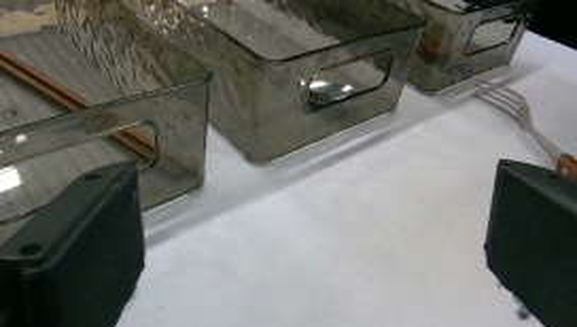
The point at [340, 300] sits 9.1in from the camera.
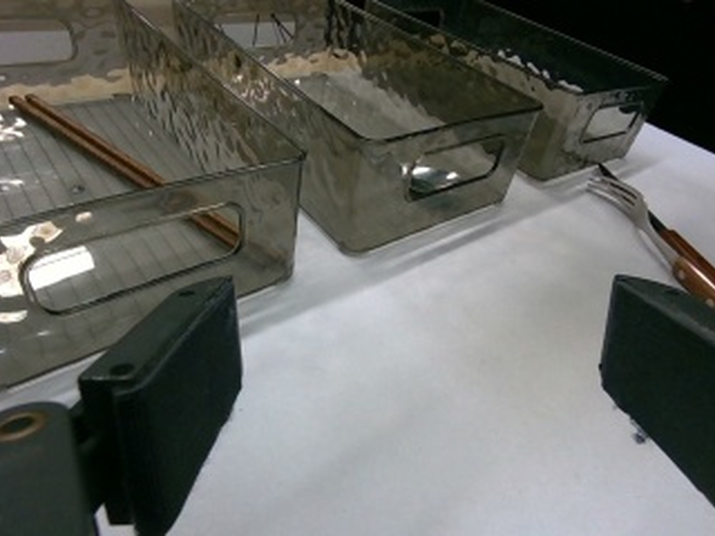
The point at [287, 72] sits 19.0in from the camera.
